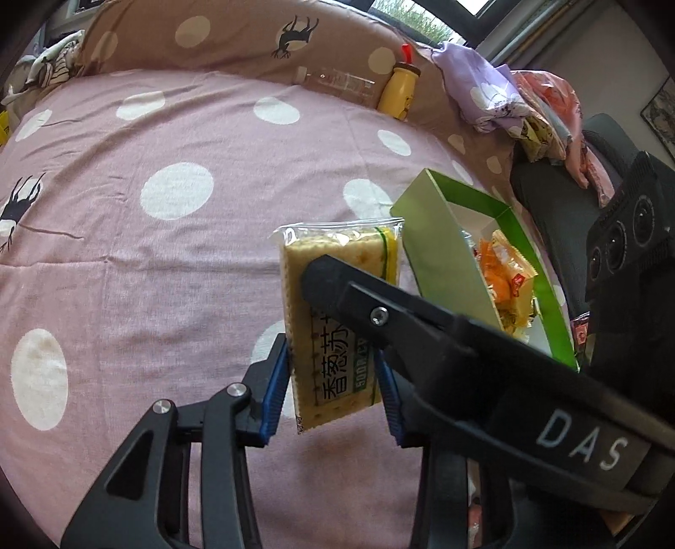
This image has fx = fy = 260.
the pink dotted bedspread at (148, 262) z-depth (mm)	150
direct distance the green cardboard box at (447, 253)–the pink dotted bedspread at (148, 262) (mm)	244
estimated depth of the yellow bottle at (398, 91) (mm)	444
